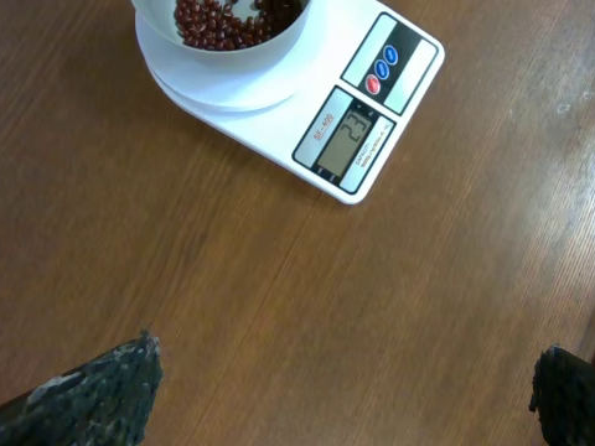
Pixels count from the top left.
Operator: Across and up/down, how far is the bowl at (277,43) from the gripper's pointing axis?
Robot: left by 1.9 inches, up by 2.5 inches
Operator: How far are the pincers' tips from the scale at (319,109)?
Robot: 9.5 inches
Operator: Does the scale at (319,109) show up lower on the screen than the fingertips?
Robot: no
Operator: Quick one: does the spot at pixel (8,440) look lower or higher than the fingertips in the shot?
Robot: lower
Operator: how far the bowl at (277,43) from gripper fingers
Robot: 8.7 inches
